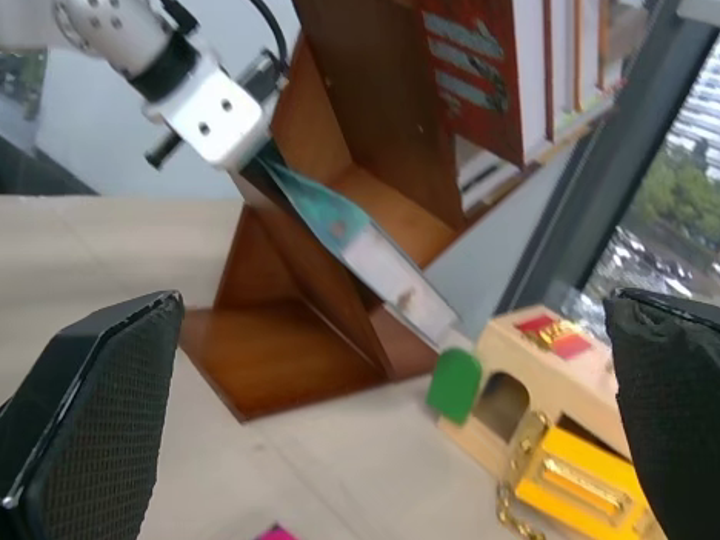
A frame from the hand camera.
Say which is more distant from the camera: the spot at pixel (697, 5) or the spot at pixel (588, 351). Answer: spot at pixel (697, 5)
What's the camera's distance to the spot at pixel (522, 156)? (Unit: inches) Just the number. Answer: 16.6
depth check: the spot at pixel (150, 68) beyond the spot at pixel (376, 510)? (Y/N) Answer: N
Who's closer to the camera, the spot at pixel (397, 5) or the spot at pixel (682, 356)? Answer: spot at pixel (682, 356)
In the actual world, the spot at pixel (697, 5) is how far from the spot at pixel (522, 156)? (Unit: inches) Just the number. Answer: 20.2
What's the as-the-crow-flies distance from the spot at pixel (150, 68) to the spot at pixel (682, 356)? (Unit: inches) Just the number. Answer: 14.5
